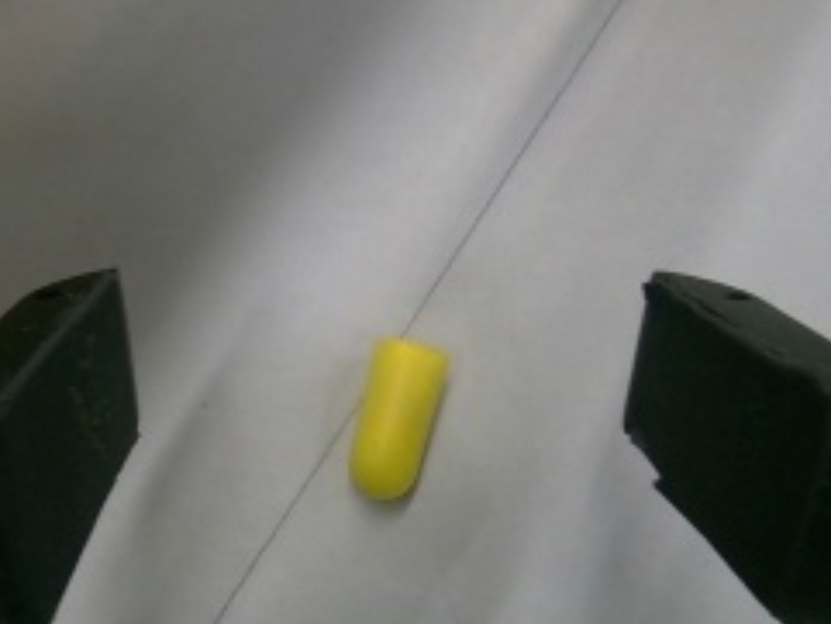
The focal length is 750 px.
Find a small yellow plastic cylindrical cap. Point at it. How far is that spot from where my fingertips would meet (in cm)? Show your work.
Where the fingertips would meet: pixel (364, 354), depth ≈ 10.8 cm
Small yellow plastic cylindrical cap: pixel (398, 418), depth ≈ 11.6 cm
Forward = object depth - fingertip depth = 11.6 - 10.8 = 0.8 cm
Right of the fingertips ≈ 0.6 cm
Down from the fingertips ≈ 1.0 cm
Straight-line distance = √(forward² + right² + down²) = √(0.8² + 0.6² + 1.0²) = 1.4 cm
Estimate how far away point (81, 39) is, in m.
0.146
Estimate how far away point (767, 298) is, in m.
0.136
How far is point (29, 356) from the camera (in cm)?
8.2
